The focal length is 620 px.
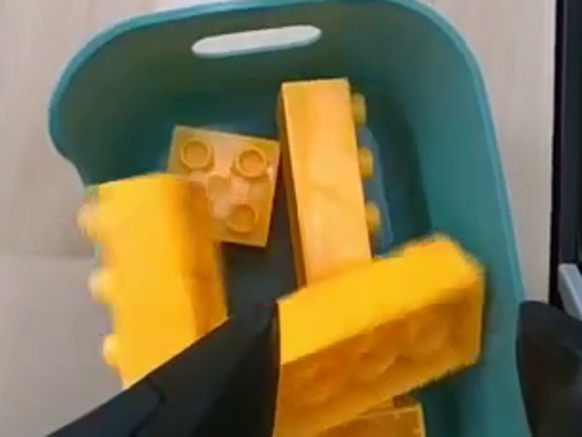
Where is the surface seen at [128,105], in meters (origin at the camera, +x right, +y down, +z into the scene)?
(-0.043, -0.030, 0.170)

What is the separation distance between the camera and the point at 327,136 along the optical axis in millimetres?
166

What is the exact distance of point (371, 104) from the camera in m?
0.192

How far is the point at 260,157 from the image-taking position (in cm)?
17.6

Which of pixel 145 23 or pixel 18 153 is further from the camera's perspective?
pixel 18 153

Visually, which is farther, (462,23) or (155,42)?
(462,23)

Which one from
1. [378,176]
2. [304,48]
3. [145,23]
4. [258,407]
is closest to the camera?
[258,407]

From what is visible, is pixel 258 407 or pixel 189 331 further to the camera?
pixel 189 331

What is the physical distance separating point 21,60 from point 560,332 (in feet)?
0.599

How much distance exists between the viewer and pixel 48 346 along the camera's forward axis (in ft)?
0.663

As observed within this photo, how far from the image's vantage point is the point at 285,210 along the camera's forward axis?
0.195 m

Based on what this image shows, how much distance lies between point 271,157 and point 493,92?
0.295 feet

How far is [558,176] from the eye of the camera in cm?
21.6

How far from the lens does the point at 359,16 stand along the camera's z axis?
0.497 ft

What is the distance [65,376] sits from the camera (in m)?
0.202

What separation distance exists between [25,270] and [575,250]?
0.612 ft

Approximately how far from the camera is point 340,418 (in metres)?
0.165

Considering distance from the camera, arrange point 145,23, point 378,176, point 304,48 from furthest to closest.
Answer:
point 378,176, point 304,48, point 145,23

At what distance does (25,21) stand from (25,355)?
4.16 inches

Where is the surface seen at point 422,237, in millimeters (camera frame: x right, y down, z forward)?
(42, 6, 195)

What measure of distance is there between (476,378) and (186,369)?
0.122 metres

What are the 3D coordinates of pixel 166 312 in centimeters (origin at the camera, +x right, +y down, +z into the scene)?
(-3.0, 2.3, 15.3)

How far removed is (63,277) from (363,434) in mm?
106
